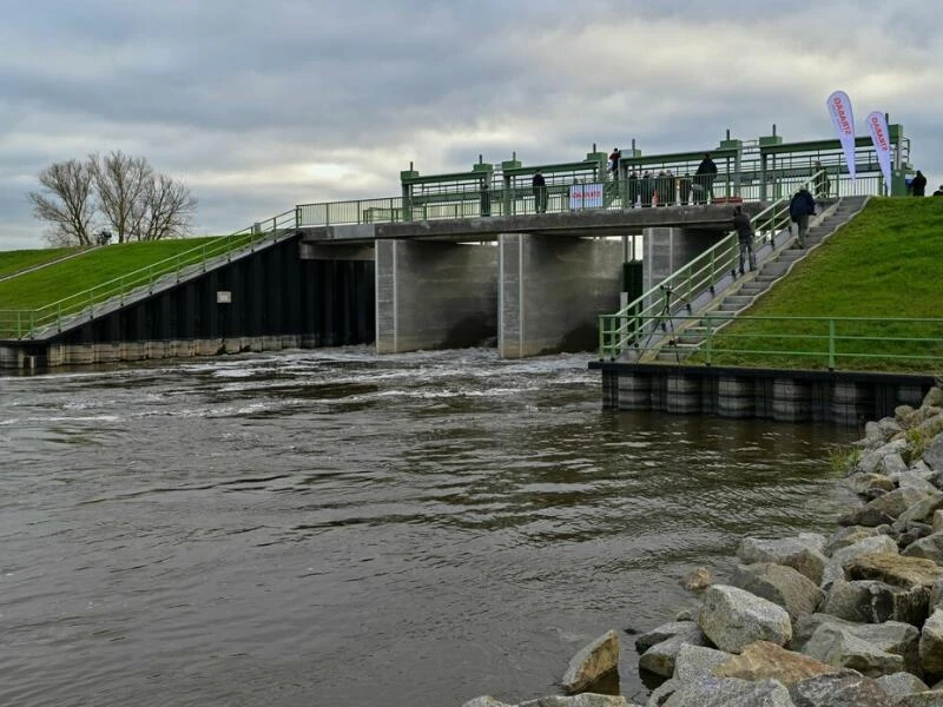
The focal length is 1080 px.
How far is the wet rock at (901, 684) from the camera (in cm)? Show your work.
Edges: (875, 680), (928, 689)
Real size ~ 29.3 cm
Size in the image = sqrt((928 - 875)**2 + (689 - 680)**2) = 54 px
Depth = focal length * real size / size in the image = 1080 * 29.3 / 54 = 586.0 cm
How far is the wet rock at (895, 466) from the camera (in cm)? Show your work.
Edges: (880, 467), (908, 467)
Real size ~ 34.3 cm
Size in the image = 908 - 880 = 28 px
Depth = focal length * real size / size in the image = 1080 * 34.3 / 28 = 1323.0 cm
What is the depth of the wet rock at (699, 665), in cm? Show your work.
Edges: (676, 656), (734, 656)
Real size ~ 35.3 cm
Size in the image = 734 - 676 = 58 px
Depth = focal length * real size / size in the image = 1080 * 35.3 / 58 = 657.3 cm
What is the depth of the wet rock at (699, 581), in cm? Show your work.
Edges: (685, 589), (709, 570)
Real size ~ 26.5 cm
Size in the image = sqrt((709 - 685)**2 + (589 - 570)**2) = 31 px
Depth = focal length * real size / size in the image = 1080 * 26.5 / 31 = 923.2 cm
